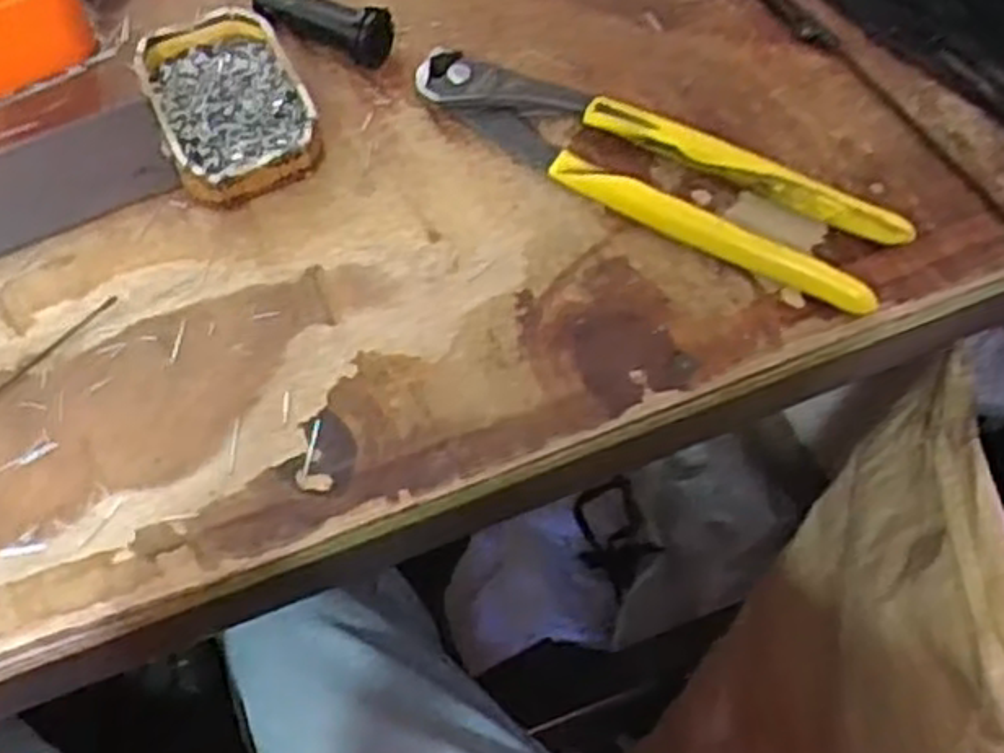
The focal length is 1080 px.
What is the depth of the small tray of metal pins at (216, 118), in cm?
45.9
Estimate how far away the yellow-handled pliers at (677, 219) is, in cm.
43.3
